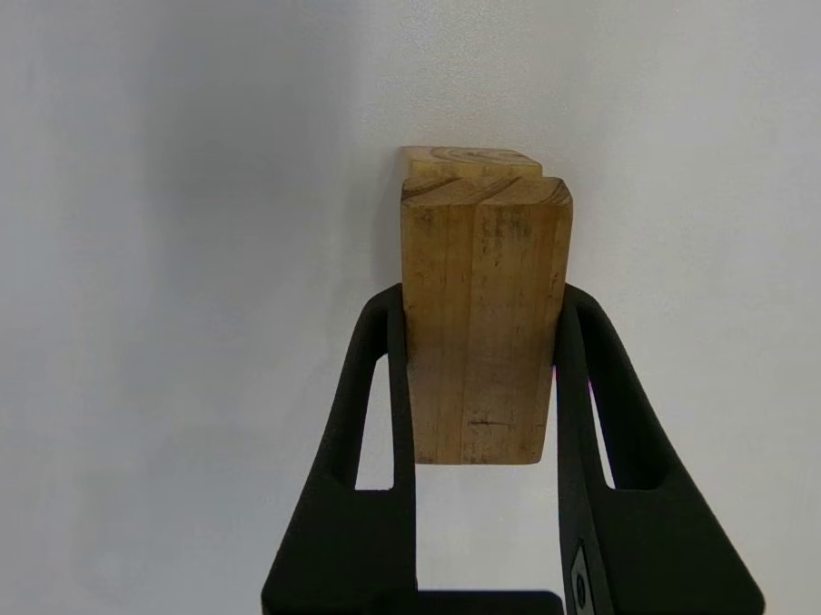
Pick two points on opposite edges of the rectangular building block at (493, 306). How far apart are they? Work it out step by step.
Real size ≈ 3.7 cm
Edge pixels: (404, 305), (562, 307)
Size in the image = √((562 - 404)² + (307 - 305)²) = 158 px
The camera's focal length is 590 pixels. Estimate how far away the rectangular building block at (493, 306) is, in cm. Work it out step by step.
Distance = focal length × real size / size in the image = 590 × 3.7 / 158 = 13.8 cm
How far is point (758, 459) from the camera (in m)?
0.236
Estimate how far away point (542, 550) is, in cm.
23.8
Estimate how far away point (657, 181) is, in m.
0.190
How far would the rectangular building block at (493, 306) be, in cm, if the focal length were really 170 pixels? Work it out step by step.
Distance = focal length × real size / size in the image = 170 × 3.7 / 158 = 4.0 cm
